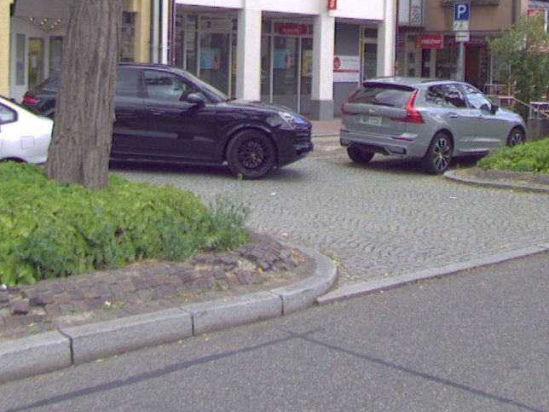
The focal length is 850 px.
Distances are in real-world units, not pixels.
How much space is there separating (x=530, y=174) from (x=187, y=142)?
524 centimetres

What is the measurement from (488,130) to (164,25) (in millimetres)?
8668

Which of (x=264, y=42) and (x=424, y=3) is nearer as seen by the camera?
(x=264, y=42)

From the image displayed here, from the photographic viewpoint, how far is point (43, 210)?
19.0ft

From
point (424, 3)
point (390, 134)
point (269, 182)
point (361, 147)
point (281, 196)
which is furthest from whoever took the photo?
point (424, 3)

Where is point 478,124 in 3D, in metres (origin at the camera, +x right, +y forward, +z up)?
(3.81, 16.14, 1.49)

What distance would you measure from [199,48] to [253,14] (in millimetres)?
2789

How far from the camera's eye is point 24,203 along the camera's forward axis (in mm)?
5829

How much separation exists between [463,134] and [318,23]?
34.0 ft

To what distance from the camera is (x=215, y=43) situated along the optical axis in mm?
26178

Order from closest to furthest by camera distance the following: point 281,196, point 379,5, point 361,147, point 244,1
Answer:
point 281,196, point 361,147, point 244,1, point 379,5

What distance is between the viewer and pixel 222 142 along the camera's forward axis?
520 inches

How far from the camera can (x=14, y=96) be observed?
396 inches

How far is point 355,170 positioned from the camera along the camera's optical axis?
14.7 meters

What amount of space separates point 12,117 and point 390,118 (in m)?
7.47

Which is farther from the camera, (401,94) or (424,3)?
(424,3)

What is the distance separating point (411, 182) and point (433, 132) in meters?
2.02

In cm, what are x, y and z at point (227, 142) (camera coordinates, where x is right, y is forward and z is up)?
(-77, 1349, 98)

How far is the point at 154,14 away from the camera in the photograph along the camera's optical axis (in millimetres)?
20494

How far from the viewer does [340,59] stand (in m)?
29.6

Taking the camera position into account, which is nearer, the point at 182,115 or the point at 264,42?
the point at 182,115

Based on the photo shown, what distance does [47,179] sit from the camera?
21.9 feet

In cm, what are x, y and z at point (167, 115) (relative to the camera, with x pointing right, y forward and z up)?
(-168, 1315, 136)
